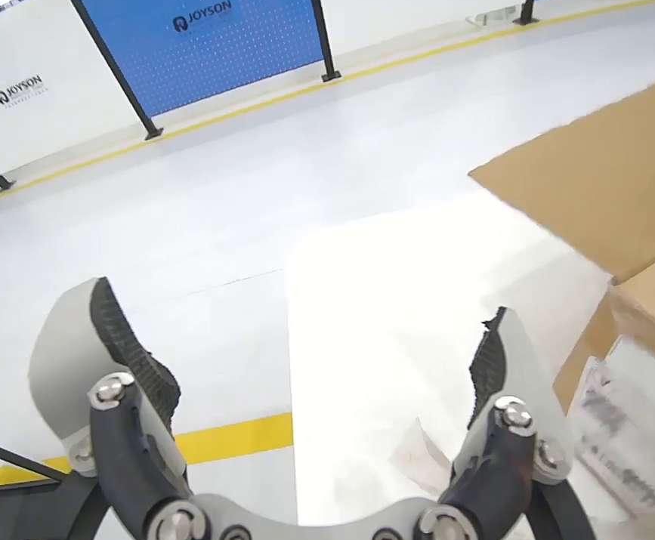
Prompt: Please report the distance between the lens and point [346, 368]. Use cm. Round it. Digits only.
Response: 36

Prompt: Measure how far point [256, 84] and point [429, 464] are from each other. Use cm. Round it. Digits only.
Response: 290

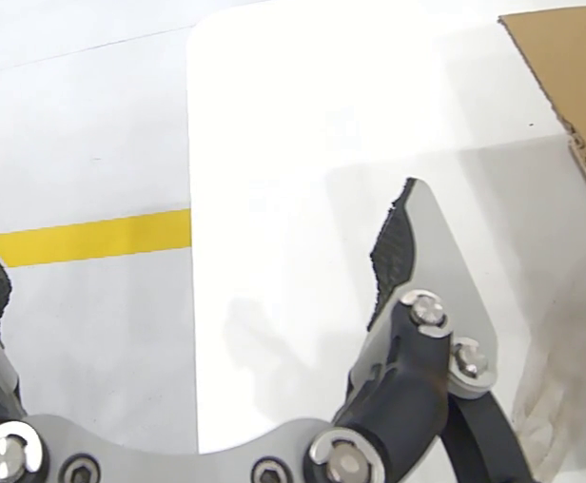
Prompt: Please report the distance between the lens and the table at [302, 106]. Use cm. Round it. Digits only.
Response: 42

Prompt: Measure how far point [183, 136] and the table at [302, 106] are from each other. Use cm. Round it. Digits only.
Response: 79

